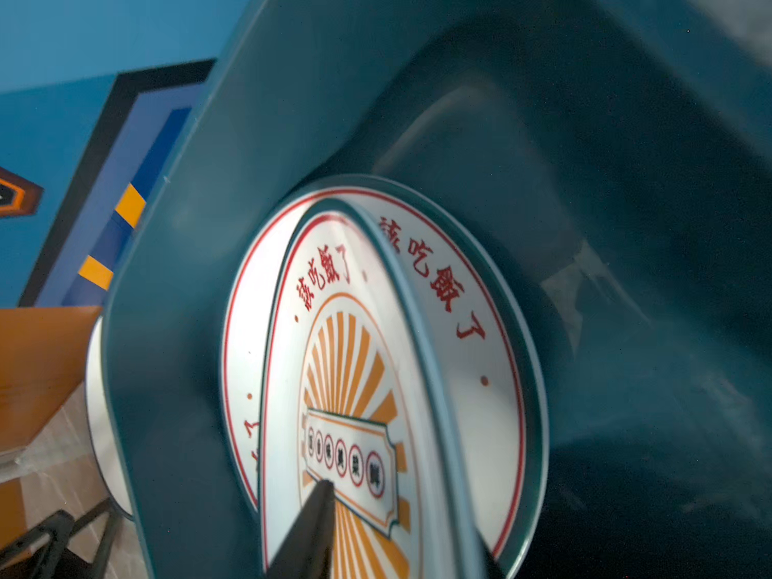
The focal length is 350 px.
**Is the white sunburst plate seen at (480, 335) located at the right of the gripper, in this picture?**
Yep

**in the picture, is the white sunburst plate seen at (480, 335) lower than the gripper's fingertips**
Nope

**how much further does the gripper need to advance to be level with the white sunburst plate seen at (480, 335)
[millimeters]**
39 millimeters

